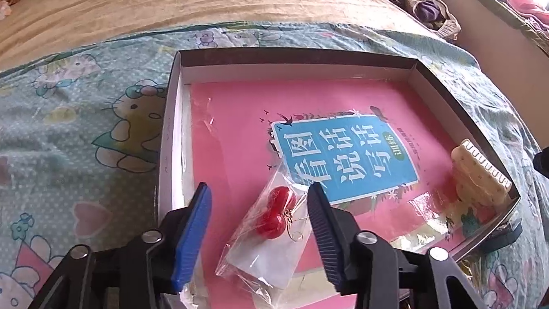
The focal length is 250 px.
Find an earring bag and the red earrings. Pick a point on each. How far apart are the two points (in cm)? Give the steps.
Earring bag: at (266, 245), depth ≈ 13.6 cm
Red earrings: at (277, 212), depth ≈ 13.8 cm
Offset in the image plane ≈ 2.1 cm
Depth offset = 13.8 - 13.6 = 0.2 cm
Straight-line distance = √(offset in the image plane² + depth offset²) = √(2.1² + 0.2²) = 2.1 cm
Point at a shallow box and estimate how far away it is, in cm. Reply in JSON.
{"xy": [172, 130], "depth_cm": 17.3}
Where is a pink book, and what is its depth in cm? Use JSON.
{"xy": [242, 122], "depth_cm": 21.5}
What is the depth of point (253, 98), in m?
0.237
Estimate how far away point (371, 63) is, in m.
0.275
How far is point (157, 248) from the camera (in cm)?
7.0
